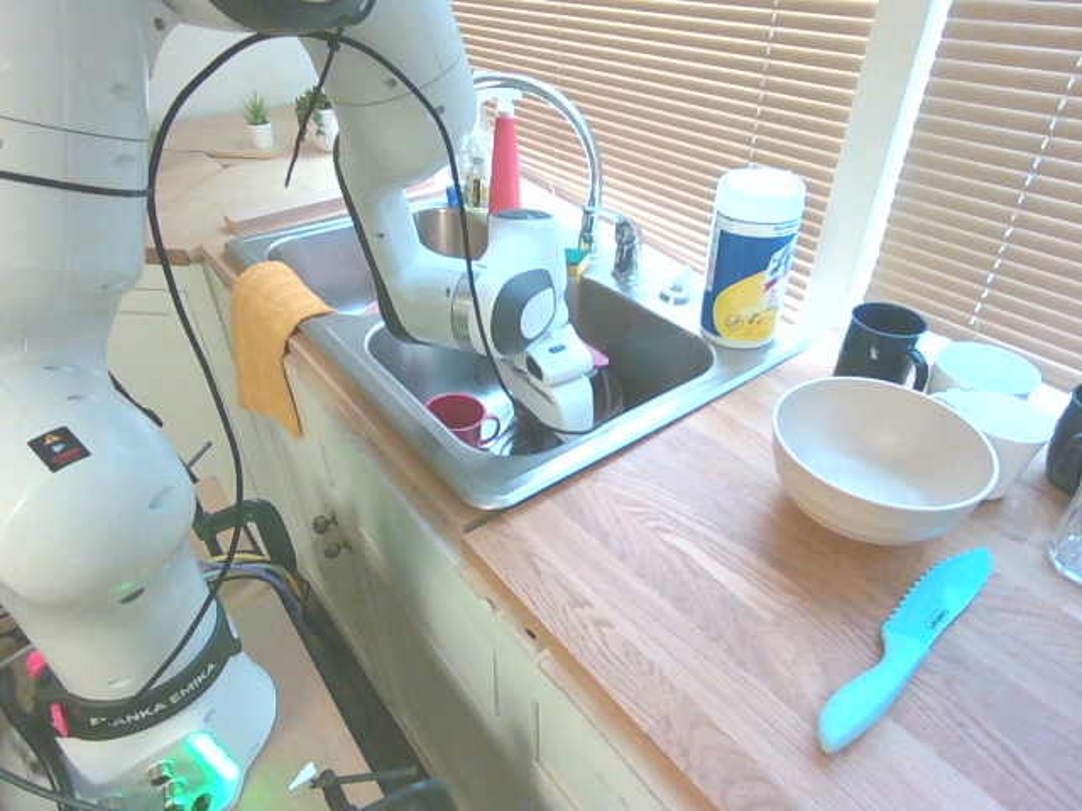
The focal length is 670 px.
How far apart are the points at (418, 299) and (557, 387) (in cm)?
18.2
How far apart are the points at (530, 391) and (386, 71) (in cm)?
43.9
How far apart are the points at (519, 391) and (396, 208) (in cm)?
30.1
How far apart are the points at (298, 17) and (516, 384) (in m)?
0.556
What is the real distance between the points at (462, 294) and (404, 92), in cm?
22.1
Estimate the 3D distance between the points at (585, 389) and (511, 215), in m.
0.207
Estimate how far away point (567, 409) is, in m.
0.755
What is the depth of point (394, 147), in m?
0.497
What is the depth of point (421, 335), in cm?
70.0
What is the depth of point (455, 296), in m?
0.659
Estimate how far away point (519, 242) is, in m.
0.681
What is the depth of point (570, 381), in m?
0.758
